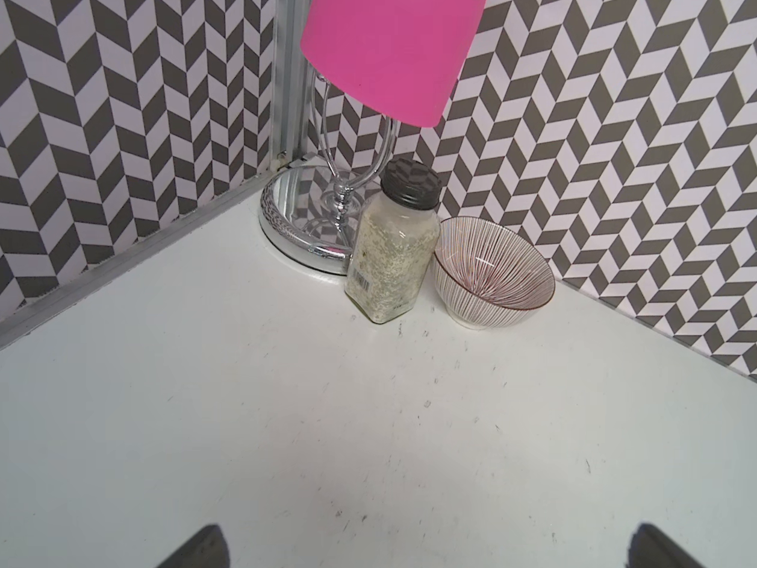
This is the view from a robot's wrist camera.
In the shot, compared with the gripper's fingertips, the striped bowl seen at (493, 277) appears higher.
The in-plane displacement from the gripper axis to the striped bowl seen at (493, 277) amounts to 79 mm right and 58 mm down.
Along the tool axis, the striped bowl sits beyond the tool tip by 308 mm.
